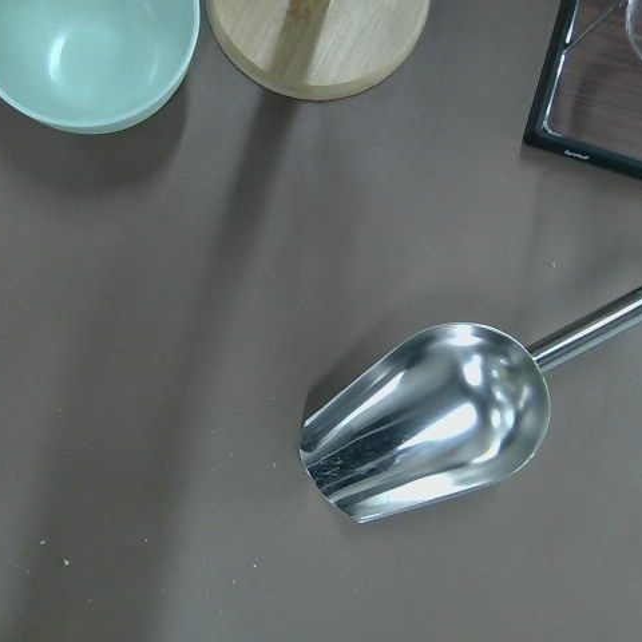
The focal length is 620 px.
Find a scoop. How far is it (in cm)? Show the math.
Pixel: (447, 415)
Opposite edges: (472, 324), (519, 467)
Size in pixels = √((519 - 472)² + (467 - 324)²) = 151 px
Physical size ≈ 8.8 cm
Distance from the camera = focal length · physical size / size in pixels = 620 · 8.8 / 151 = 36.1 cm
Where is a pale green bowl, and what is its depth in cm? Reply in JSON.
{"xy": [84, 66], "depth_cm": 40.2}
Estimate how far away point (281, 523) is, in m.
0.391
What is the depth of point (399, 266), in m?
0.404
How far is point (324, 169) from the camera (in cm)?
40.8
